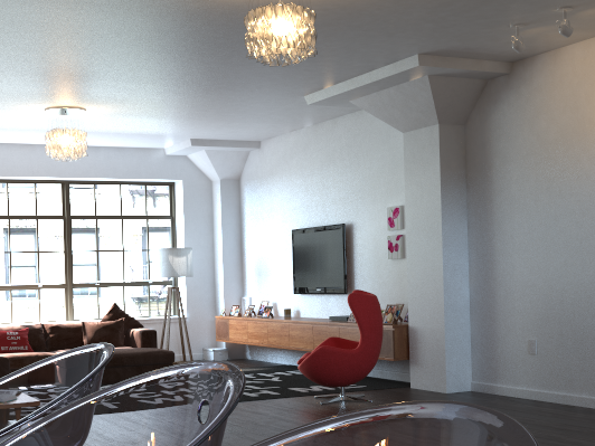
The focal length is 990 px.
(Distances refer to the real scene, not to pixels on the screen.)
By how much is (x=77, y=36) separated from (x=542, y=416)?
4.58 m

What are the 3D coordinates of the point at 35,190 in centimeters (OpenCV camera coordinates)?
(-355, -43, 1345)

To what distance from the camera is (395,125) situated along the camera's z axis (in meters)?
9.93

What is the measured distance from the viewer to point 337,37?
25.6 ft

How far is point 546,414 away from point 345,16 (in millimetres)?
3441

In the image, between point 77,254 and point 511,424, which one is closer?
point 511,424

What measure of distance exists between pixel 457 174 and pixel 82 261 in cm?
622

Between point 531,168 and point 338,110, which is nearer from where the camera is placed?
point 531,168

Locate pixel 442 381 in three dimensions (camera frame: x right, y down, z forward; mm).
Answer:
(1374, 1507, 9342)

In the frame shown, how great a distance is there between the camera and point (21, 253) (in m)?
13.3

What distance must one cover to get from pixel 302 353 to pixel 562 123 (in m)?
5.24

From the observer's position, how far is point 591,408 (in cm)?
799

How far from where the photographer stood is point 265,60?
20.0 ft

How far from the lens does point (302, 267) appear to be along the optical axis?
12.3 metres

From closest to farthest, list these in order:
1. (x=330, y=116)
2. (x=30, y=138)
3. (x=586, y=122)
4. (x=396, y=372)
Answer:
(x=586, y=122), (x=396, y=372), (x=330, y=116), (x=30, y=138)

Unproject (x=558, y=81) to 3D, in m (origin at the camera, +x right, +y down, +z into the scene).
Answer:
(2.19, -1.19, 8.42)

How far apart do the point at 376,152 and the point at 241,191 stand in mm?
3584

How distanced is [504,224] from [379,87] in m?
1.75

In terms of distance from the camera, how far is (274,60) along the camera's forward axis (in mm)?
6207

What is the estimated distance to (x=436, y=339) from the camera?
30.9 feet

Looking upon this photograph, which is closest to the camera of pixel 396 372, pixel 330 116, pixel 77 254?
pixel 396 372

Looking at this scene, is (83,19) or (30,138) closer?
(83,19)

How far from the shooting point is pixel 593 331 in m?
8.03
